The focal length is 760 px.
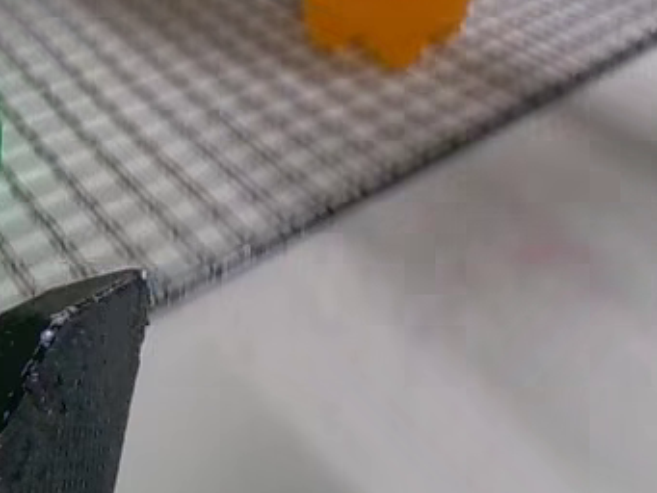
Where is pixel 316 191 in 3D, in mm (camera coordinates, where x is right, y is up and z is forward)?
(-3, 15, 210)

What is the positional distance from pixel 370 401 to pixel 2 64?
171mm

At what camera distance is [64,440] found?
0.074 meters

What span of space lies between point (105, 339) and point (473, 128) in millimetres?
173

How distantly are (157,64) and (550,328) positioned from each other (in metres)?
0.154

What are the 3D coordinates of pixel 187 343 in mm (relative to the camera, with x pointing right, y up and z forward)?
(-31, -22, 171)

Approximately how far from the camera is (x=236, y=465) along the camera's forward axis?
0.150 metres

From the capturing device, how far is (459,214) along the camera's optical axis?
0.207 metres

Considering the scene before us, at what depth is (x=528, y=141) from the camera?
0.766 feet

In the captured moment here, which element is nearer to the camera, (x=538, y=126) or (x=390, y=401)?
(x=390, y=401)

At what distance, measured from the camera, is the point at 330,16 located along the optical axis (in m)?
0.246

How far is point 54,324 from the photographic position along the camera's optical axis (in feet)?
0.246

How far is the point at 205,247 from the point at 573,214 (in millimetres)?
101

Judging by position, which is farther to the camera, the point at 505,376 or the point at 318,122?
the point at 318,122

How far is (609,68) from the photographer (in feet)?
0.878

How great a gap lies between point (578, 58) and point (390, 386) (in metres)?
0.163

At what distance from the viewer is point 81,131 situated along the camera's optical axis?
0.736ft

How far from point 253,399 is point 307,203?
64 mm

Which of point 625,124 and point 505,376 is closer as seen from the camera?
point 505,376

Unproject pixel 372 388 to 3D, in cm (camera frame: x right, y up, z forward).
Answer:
(1.0, -3.1, 16.5)

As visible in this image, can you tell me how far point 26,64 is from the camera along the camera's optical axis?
24.8 cm

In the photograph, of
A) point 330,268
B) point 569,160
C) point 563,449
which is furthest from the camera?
point 569,160

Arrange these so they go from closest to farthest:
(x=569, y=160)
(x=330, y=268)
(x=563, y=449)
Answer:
(x=563, y=449) → (x=330, y=268) → (x=569, y=160)
